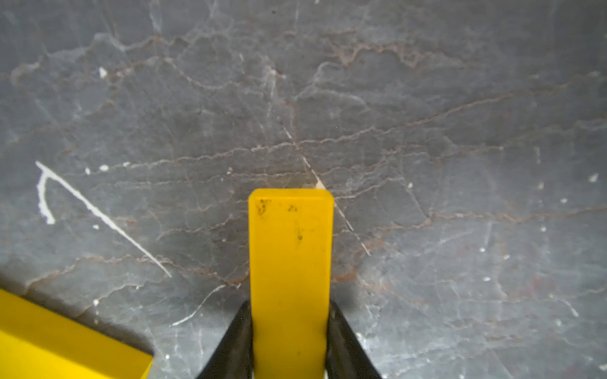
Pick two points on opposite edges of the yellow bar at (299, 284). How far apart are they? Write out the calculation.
Real span ≈ 2.8 cm
Edges: (250, 284), (329, 284)
Span in pixels = 329 - 250 = 79 px
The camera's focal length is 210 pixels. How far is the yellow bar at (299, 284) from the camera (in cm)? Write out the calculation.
Depth = focal length * real span / span in pixels = 210 * 2.8 / 79 = 7.4 cm
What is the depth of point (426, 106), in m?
0.079
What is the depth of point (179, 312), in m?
0.097
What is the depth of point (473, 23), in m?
0.074
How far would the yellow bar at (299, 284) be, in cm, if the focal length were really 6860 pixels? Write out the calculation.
Depth = focal length * real span / span in pixels = 6860 * 2.8 / 79 = 243.1 cm
